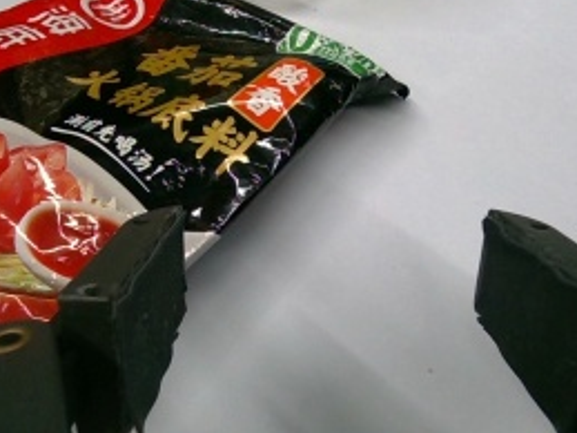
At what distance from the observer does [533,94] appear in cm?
20.6

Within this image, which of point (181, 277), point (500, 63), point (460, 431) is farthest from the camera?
point (500, 63)

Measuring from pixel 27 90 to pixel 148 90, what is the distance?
0.129 feet

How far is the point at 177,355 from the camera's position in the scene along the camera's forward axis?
135 millimetres

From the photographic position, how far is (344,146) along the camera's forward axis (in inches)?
7.33

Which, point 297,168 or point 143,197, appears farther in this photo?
point 297,168

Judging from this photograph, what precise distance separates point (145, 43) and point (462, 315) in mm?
153

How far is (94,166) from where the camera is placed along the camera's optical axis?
14.0cm

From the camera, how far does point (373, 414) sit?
4.95 inches

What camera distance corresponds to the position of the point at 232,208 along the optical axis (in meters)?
0.137

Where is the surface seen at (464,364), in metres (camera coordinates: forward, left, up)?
(0.134, -0.048, -0.041)

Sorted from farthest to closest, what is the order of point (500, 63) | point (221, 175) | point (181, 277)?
point (500, 63) > point (221, 175) > point (181, 277)

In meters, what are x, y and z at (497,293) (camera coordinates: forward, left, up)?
(0.091, -0.039, -0.014)

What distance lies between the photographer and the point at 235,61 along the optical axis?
0.171m

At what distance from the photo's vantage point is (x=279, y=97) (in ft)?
0.513

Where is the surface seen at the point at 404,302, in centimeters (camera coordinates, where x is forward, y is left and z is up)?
(14.5, -3.5, -2.6)

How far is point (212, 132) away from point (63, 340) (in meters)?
0.093

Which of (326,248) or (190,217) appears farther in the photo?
(326,248)

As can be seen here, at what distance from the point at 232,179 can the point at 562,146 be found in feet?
0.430

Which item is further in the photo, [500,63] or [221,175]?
[500,63]

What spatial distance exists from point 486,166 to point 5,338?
164 millimetres

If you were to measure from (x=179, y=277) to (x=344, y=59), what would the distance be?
4.37 inches

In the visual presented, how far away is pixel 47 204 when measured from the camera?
13.6 cm
